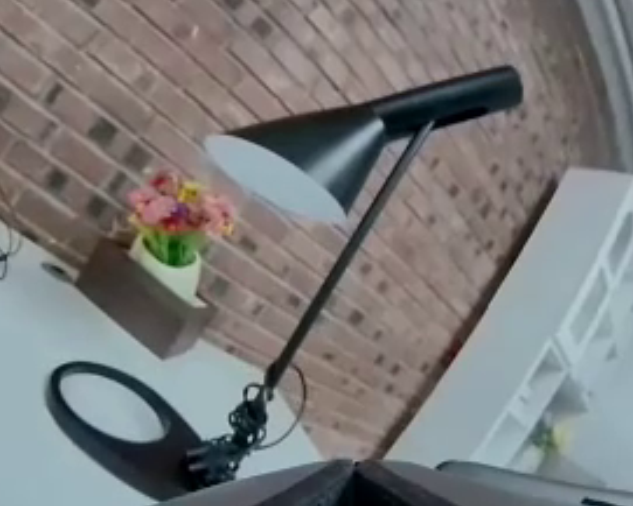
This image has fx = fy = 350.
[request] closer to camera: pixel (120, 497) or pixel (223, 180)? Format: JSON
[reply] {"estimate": "pixel (120, 497)"}
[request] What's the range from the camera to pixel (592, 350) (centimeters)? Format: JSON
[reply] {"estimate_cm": 121}
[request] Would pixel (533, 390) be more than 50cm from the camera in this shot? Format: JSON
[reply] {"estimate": true}
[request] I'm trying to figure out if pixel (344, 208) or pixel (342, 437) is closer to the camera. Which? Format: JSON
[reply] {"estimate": "pixel (344, 208)"}
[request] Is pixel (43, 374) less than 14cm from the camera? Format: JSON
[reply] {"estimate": false}
